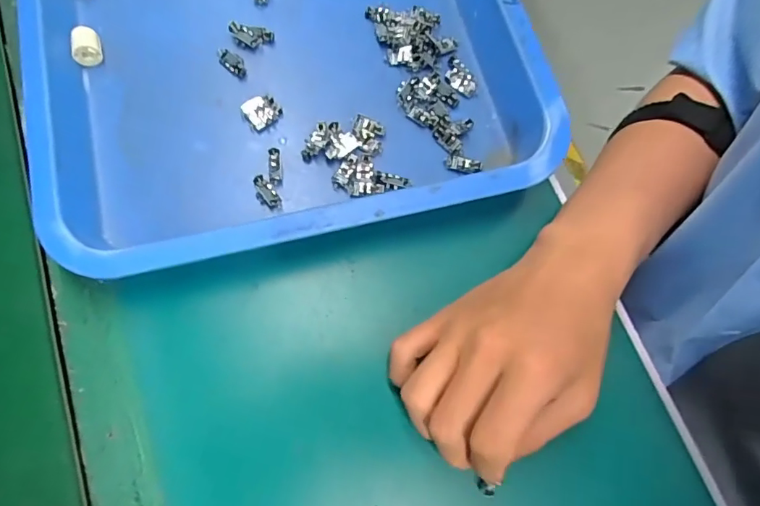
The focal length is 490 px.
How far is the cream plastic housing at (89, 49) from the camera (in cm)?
35.9
